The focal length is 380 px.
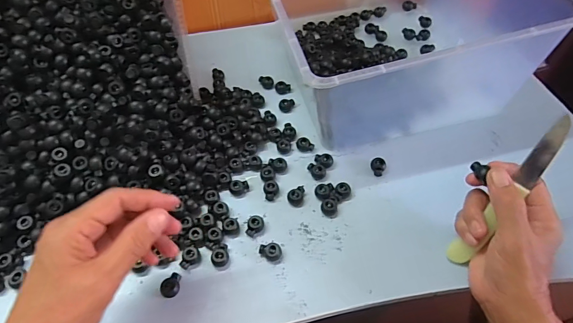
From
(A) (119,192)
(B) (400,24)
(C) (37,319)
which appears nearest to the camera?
(C) (37,319)

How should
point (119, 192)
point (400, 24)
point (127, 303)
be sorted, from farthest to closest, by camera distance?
1. point (400, 24)
2. point (127, 303)
3. point (119, 192)

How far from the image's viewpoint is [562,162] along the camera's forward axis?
51.9cm

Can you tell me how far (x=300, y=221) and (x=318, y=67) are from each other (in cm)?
22.8

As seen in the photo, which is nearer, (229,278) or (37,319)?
(37,319)

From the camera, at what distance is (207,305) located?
367 millimetres

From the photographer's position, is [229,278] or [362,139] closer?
[229,278]

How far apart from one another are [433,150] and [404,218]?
0.11 meters

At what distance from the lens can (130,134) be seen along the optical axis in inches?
15.79

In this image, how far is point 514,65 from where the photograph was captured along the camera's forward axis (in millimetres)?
457

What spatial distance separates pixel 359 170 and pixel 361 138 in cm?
4.4

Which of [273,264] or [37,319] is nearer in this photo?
[37,319]

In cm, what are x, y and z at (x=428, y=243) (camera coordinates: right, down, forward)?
(14.7, 8.4, 40.1)

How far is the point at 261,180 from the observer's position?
0.44 meters

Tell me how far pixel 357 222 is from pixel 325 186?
52 mm

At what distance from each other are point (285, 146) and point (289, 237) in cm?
11.5

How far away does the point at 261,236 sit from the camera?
40.6 centimetres

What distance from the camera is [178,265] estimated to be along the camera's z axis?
381 mm

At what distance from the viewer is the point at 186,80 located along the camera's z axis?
0.45 m

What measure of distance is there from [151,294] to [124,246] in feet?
0.40

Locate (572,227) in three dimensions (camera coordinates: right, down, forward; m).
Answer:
(0.377, 0.086, 0.516)

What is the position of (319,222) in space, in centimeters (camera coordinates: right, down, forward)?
(3.5, 6.6, 41.8)

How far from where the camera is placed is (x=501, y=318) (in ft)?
1.11
